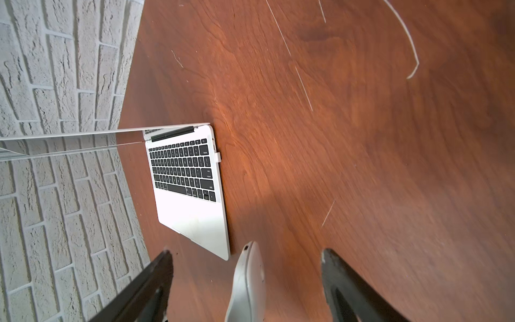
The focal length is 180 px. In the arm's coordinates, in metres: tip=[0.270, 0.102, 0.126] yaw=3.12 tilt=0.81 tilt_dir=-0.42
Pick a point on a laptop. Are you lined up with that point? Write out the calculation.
Laptop: at (183, 156)
Going straight down, the gripper lands at: (334, 197)
Gap right in the picture ≈ -0.290 m
Gap up in the picture ≈ 0.005 m
Picture right, in the arm's axes = (cos(yaw), sin(yaw)) = (cos(3.12), sin(3.12)) = (-1.000, 0.022)
Picture up, in the arm's axes = (-sin(yaw), cos(yaw)) = (-0.022, -1.000)
Move = gap right × picture right + gap up × picture up = -0.290 × (-1.000, 0.022) + 0.005 × (-0.022, -1.000) = (0.290, -0.011) m
New position = tip + move = (0.270, 0.102) + (0.290, -0.011) = (0.560, 0.091) m
Distance to move = √(0.290² + (-0.011)²) = 0.290 m
Lined up (within 0.02 m)? 0.290 ≥ 0.02, so no
